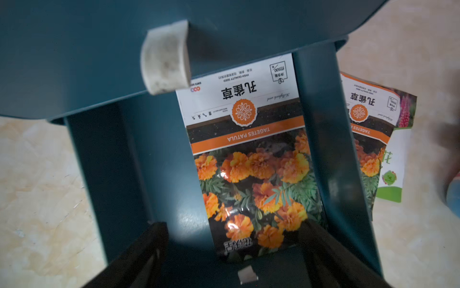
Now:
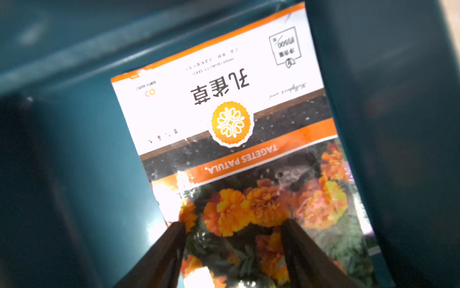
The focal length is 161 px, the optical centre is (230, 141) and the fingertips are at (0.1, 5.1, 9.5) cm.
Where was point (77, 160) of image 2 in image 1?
[142, 119]
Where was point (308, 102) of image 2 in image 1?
[289, 104]
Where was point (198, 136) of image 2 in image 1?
[223, 118]
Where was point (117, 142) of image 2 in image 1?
[171, 118]
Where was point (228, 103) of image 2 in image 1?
[243, 100]
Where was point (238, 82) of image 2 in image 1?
[250, 89]
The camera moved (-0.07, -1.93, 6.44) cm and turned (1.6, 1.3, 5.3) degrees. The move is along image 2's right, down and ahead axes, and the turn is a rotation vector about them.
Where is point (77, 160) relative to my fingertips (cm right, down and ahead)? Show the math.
In image 1: (142, 119)
Lens distortion: small
Corrected for the turn = (142, 119) rotated by (-1.6, -1.3, -5.3) degrees = (136, 132)
Shift in x = 136 - 77 = 59 px
Pixels from centre = 136 - 230 = -94 px
Depth = (focal length * move right - pixels from centre * move ahead) / shift = (161 * (-0.07) - (-94) * 6.44) / 59 = (-11.27 - (-605.36)) / 59 = 594.09 / 59 = 10.1 cm
Right of the camera = (x - centre x) * depth / focal length = (77 - 230) * 10.1 / 161 = -9.6 cm
Down from the camera = (y - centre y) * depth / focal length = (160 - 141) * 10.1 / 161 = 1.2 cm
Offset = (right, down, depth) - fingertips = (-9.6, 1.2, 10.1) - (0.1, 5.1, 9.5) = (-9.7, -3.9, 0.6) cm
Between the fingers? no
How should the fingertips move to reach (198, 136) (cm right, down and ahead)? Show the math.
In image 1: (223, 118)
Lens distortion: small, but non-square pixels can throw off triangulation
Depth: about 9.3 cm
Right of the camera = (x - centre x) * depth / focal length = (198 - 230) * 9.3 / 161 = -1.8 cm
Down from the camera = (y - centre y) * depth / focal length = (136 - 141) * 9.3 / 161 = -0.3 cm
Offset = (right, down, depth) - fingertips = (-1.8, -0.3, 9.3) - (0.1, 5.1, 9.5) = (-1.9, -5.4, -0.2) cm
Between the fingers? no
